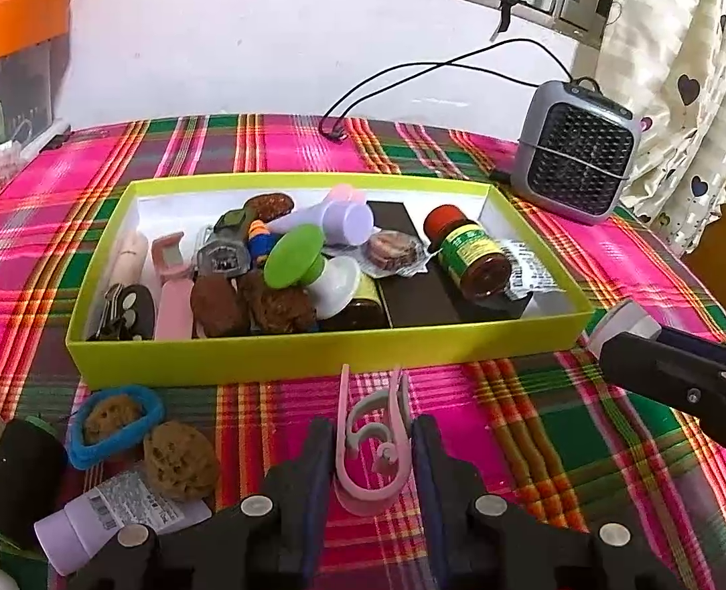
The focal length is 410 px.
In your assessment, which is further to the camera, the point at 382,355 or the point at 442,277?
the point at 442,277

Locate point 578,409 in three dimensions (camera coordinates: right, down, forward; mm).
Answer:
(122, 63, 202)

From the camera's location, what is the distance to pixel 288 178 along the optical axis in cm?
27.9

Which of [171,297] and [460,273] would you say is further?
[460,273]

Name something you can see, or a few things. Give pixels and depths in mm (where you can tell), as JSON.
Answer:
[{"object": "tabletop", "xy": [611, 438], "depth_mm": 189}, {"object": "pink plastic clip", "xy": [370, 444]}]

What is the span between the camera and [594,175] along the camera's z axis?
0.34 meters

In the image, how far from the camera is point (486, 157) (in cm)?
47.8

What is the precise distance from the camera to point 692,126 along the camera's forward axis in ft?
1.82

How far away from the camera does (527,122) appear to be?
0.35m

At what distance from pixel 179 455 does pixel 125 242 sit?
153 mm

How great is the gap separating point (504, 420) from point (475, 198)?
7.73 inches

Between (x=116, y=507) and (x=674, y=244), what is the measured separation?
1142 mm

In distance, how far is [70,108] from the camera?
470 millimetres

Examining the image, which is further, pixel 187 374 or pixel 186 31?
pixel 186 31

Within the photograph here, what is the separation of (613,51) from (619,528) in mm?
747

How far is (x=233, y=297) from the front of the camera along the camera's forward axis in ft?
0.57

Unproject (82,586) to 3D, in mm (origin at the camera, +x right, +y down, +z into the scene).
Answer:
(-51, 50, 46)

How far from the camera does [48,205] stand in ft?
0.91
